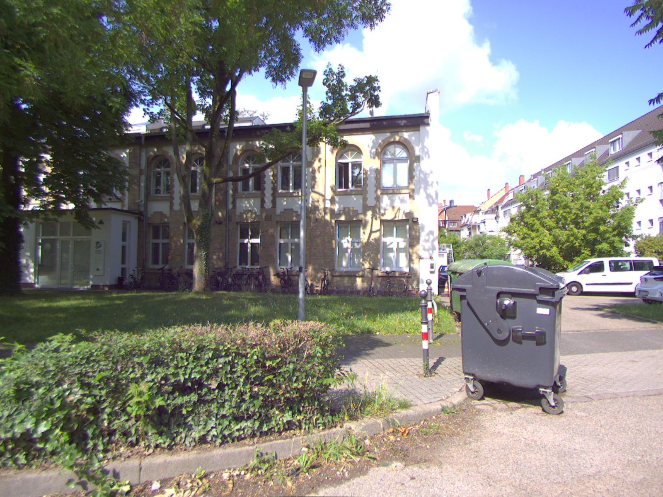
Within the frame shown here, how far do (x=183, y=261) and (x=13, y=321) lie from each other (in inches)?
560

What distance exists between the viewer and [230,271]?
1828 centimetres

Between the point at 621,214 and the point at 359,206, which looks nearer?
the point at 359,206

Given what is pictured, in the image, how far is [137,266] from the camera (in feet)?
68.0

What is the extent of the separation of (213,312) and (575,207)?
89.3 ft

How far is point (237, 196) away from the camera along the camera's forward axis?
20.5 m

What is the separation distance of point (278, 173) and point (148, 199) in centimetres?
731

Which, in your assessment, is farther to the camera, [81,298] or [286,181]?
[286,181]

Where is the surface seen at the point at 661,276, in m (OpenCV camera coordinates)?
(10.74, 0.90, 13.75)

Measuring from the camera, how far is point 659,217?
128ft

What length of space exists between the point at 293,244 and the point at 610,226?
70.2 ft

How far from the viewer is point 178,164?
69.2 feet

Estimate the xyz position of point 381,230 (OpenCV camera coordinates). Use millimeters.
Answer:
(2312, -816, 19051)

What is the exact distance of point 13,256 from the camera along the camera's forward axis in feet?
40.0

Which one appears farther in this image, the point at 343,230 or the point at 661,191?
the point at 661,191

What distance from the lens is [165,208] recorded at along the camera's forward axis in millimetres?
21143

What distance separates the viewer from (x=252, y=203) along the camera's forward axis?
20349 mm

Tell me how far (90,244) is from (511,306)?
2321 centimetres

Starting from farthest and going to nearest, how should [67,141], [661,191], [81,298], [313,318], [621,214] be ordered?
[661,191] → [621,214] → [67,141] → [81,298] → [313,318]

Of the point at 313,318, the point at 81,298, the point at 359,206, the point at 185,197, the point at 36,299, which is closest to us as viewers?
the point at 313,318

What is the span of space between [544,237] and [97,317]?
93.2 ft

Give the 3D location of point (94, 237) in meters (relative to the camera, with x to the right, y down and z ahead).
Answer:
(-13.12, -0.58, 22.01)

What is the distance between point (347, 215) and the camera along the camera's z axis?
1935 cm
